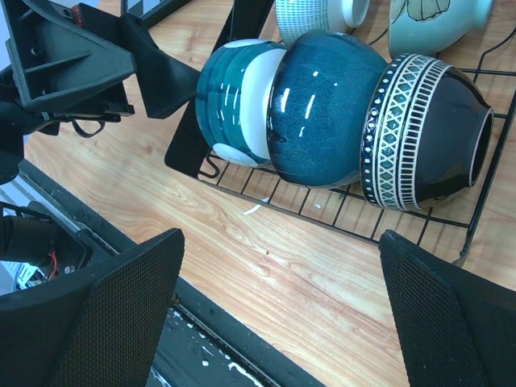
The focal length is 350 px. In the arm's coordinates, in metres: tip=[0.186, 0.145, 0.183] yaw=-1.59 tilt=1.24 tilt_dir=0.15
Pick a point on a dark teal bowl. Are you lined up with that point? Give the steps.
Dark teal bowl: pixel (322, 106)
Where the gripper would land if it went straight down: (377, 274)
Error right in the picture ~ 0.002 m
Error up in the picture ~ 0.091 m
Picture right, in the arm's axes = (cos(yaw), sin(yaw)) = (cos(-1.59), sin(-1.59)) = (-0.019, -1.000)
Picture up, in the arm's axes = (-sin(yaw), cos(yaw)) = (1.000, -0.019)
Move = error right * picture right + error up * picture up = 0.002 * (-0.019, -1.000) + 0.091 * (1.000, -0.019) = (0.091, -0.004) m
Goal = tip + move = (0.186, 0.145) + (0.091, -0.004) = (0.277, 0.141) m
Distance to move = sqrt(0.091**2 + (-0.004)**2) = 0.091 m
Lined up (within 0.02 m)? 0.091 >= 0.02, so no
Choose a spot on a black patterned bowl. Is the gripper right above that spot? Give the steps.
Black patterned bowl: pixel (432, 130)
Where the gripper would land if it went straight down: (377, 274)
Error right in the picture ~ 0.063 m
Error up in the picture ~ 0.067 m
Picture right, in the arm's axes = (cos(yaw), sin(yaw)) = (cos(-1.59), sin(-1.59)) = (-0.019, -1.000)
Picture up, in the arm's axes = (-sin(yaw), cos(yaw)) = (1.000, -0.019)
Move = error right * picture right + error up * picture up = 0.063 * (-0.019, -1.000) + 0.067 * (1.000, -0.019) = (0.066, -0.064) m
Goal = tip + move = (0.186, 0.145) + (0.066, -0.064) = (0.252, 0.081) m
Distance to move = sqrt(0.066**2 + (-0.064)**2) = 0.092 m
Lined up (within 0.02 m)? 0.092 >= 0.02, so no
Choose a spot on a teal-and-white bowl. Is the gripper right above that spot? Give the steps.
Teal-and-white bowl: pixel (233, 100)
Where the gripper would land if it went straight down: (377, 274)
Error right in the picture ~ -0.074 m
Error up in the picture ~ 0.124 m
Picture right, in the arm's axes = (cos(yaw), sin(yaw)) = (cos(-1.59), sin(-1.59)) = (-0.019, -1.000)
Picture up, in the arm's axes = (-sin(yaw), cos(yaw)) = (1.000, -0.019)
Move = error right * picture right + error up * picture up = -0.074 * (-0.019, -1.000) + 0.124 * (1.000, -0.019) = (0.125, 0.072) m
Goal = tip + move = (0.186, 0.145) + (0.125, 0.072) = (0.311, 0.217) m
Distance to move = sqrt(0.125**2 + 0.072**2) = 0.144 m
Lined up (within 0.02 m)? 0.144 >= 0.02, so no
